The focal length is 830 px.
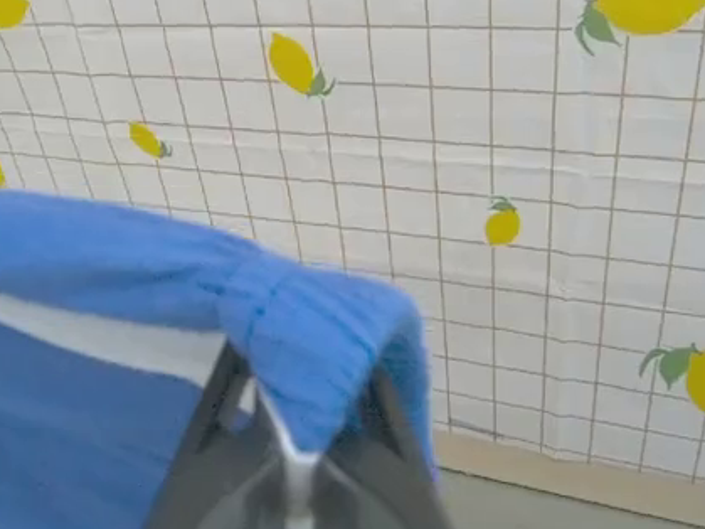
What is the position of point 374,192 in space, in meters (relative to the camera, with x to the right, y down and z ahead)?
(0.020, -0.066, 0.774)

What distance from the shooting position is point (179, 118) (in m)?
0.801

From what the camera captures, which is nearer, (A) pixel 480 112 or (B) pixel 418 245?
(A) pixel 480 112

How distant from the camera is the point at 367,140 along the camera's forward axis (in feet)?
2.441

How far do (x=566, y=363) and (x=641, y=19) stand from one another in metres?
0.338

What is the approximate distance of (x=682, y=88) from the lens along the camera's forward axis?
626 millimetres

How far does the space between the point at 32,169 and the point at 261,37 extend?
355 millimetres

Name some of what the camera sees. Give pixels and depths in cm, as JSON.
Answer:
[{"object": "panel", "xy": [542, 118], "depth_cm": 67.6}]

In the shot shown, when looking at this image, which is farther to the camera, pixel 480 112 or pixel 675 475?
pixel 675 475

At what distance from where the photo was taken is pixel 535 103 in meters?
0.671

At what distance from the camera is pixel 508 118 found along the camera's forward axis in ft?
2.252

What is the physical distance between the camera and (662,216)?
0.691 meters

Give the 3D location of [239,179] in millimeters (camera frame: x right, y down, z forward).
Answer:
(-112, -84, 822)

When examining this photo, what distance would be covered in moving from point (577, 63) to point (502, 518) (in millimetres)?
507

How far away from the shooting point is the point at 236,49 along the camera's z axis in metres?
0.732

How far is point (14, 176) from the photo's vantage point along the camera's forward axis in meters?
0.924

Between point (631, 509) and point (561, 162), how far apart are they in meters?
0.412
